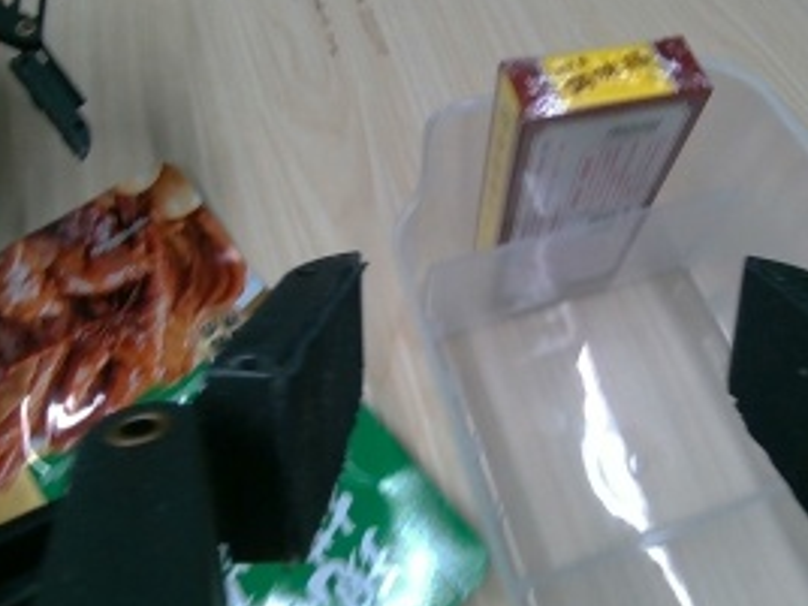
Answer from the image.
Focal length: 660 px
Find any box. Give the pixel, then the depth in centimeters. (592, 152), 20 centimeters
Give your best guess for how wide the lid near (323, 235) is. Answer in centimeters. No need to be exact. No lid in this image.
